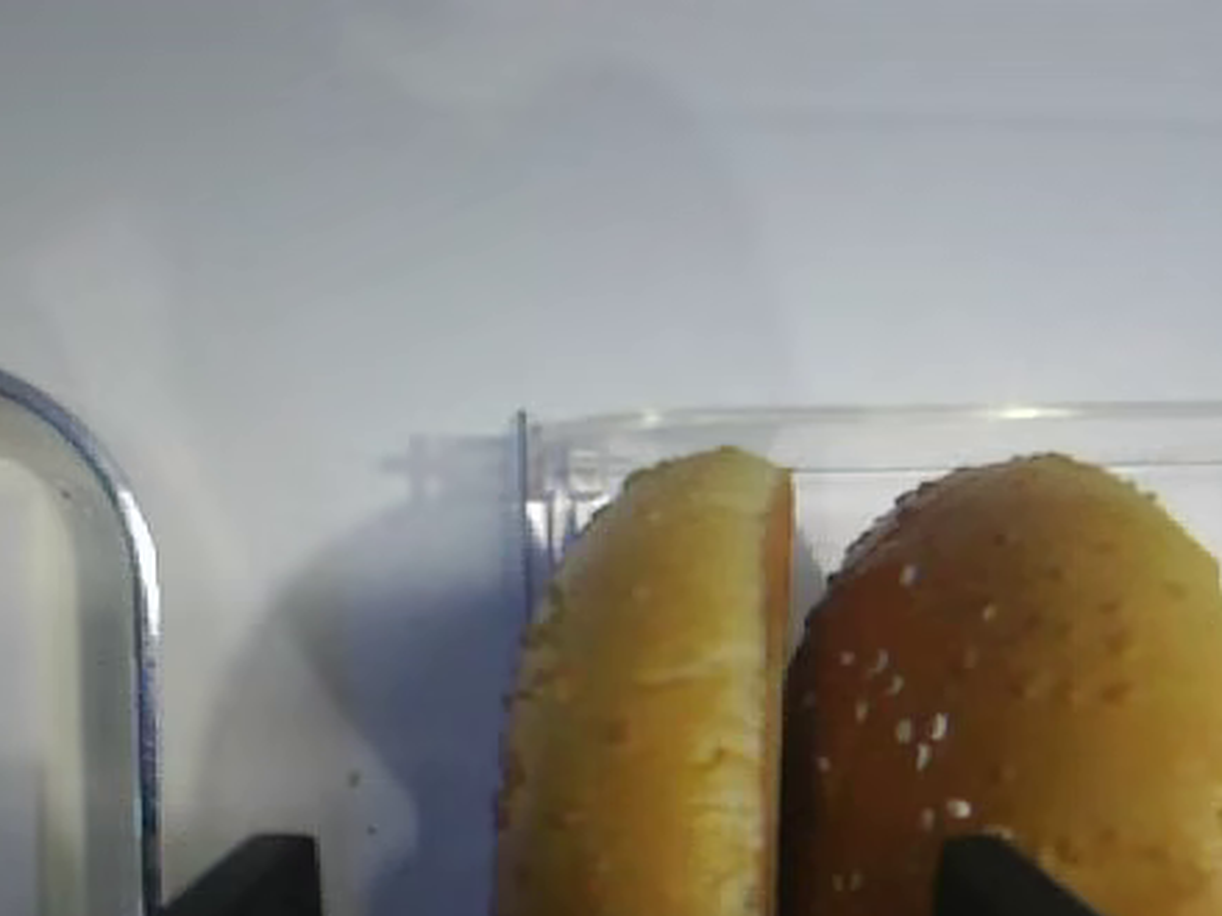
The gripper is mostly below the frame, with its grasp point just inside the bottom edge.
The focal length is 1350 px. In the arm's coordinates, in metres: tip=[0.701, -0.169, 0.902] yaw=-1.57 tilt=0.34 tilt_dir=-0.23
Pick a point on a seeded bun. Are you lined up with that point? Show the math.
Seeded bun: at (1050, 806)
Going straight down, the gripper lands at: (634, 905)
Offset right in the image ≈ 0.039 m
Offset up in the image ≈ 0.008 m
Image right, in the arm's axes = (cos(yaw), sin(yaw)) = (cos(-1.57), sin(-1.57)) = (0.001, -1.000)
Image up, in the arm's axes = (-sin(yaw), cos(yaw)) = (1.000, 0.001)
Move = offset right × image right + offset up × image up = 0.039 × (0.001, -1.000) + 0.008 × (1.000, 0.001) = (0.008, -0.039) m
Target = tip + move = (0.701, -0.169) + (0.008, -0.039) = (0.709, -0.208) m
Distance to move = √(0.008² + (-0.039)²) = 0.040 m
Lined up (within 0.02 m)? 0.040 ≥ 0.02, so no
